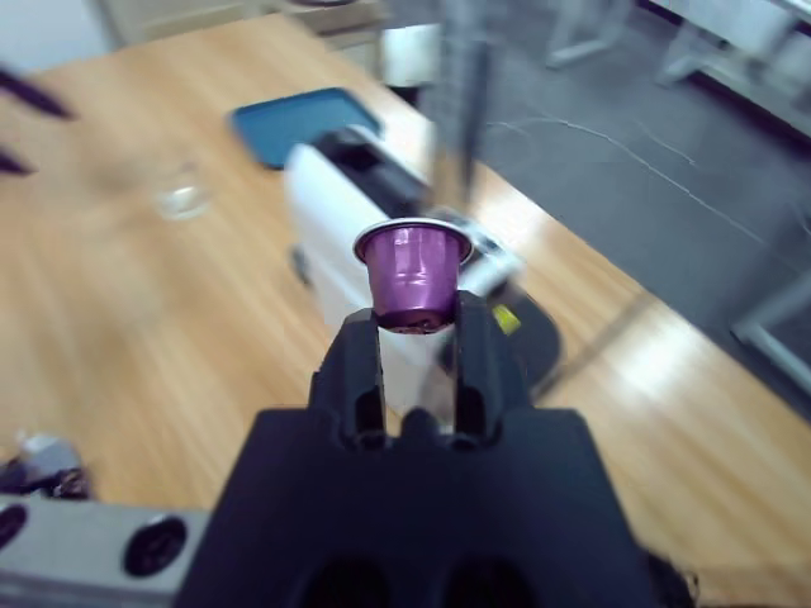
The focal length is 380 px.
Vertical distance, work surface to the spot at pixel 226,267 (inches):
0.0
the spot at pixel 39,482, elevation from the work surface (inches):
1.3
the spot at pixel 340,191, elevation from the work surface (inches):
8.3
